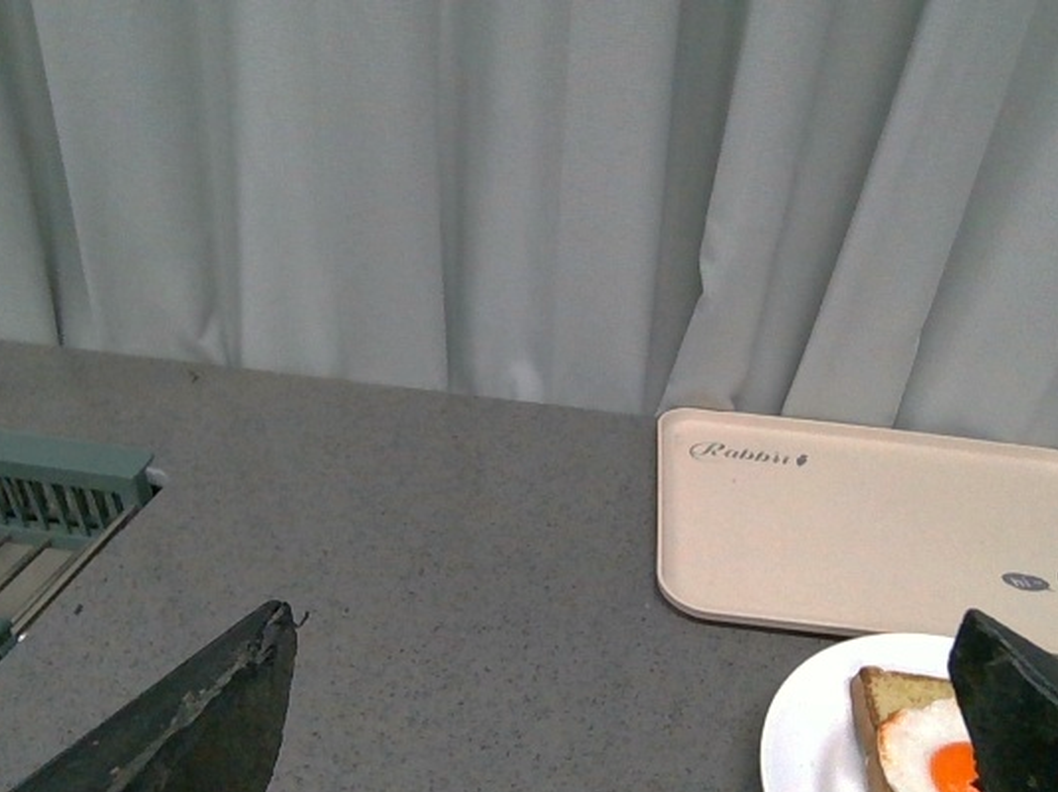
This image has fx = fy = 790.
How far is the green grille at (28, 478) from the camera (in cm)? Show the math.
Real size ≈ 8.3 cm
Edges: (20, 541), (34, 435)
Size in pixels = sqrt((34 - 20)^2 + (541 - 435)^2) = 107 px
Distance from the camera = focal length * real size / size in pixels = 790 * 8.3 / 107 = 61.3 cm
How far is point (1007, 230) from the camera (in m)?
0.586
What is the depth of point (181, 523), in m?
0.557
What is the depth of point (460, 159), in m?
0.628
